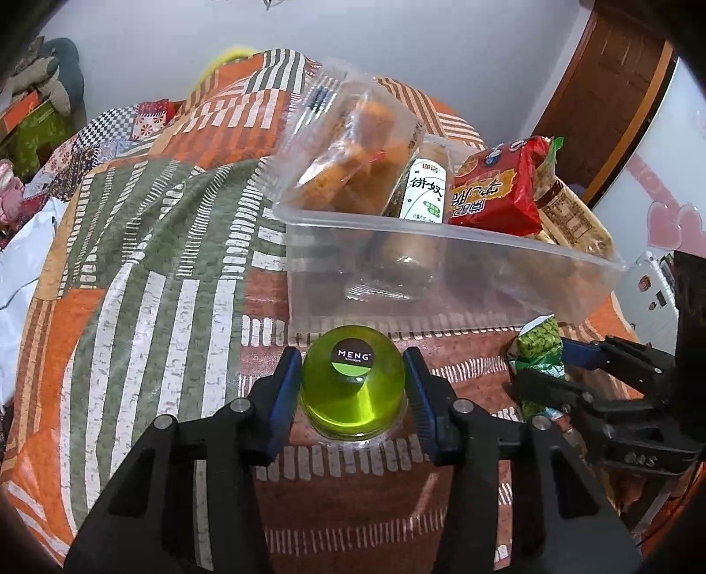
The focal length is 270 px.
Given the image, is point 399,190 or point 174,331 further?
point 399,190

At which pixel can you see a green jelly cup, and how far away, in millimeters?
(352, 389), 95 millimeters

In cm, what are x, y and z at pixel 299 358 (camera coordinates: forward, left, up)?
(10.8, 2.2, -3.0)

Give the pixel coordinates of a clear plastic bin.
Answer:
[441,283]

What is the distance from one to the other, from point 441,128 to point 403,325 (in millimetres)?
533

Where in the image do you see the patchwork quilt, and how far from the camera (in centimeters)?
[155,265], 13.1 centimeters

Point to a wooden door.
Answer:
(609,88)

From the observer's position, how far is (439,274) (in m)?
0.11

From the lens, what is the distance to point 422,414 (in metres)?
0.08

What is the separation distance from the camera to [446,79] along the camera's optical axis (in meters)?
1.23

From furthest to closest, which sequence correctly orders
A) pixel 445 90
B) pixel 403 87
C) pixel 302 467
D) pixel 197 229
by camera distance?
pixel 445 90
pixel 403 87
pixel 197 229
pixel 302 467

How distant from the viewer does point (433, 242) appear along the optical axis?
0.309 feet

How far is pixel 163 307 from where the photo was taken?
0.13m

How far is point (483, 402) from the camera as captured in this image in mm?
127

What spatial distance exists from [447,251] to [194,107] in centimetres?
58.6

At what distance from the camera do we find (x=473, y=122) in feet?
5.11

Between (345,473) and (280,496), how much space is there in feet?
0.10

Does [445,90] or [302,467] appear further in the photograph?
[445,90]

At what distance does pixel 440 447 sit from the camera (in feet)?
0.20

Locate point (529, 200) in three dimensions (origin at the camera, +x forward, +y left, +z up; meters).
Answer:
(0.123, -0.098, 0.047)

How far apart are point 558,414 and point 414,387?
118mm
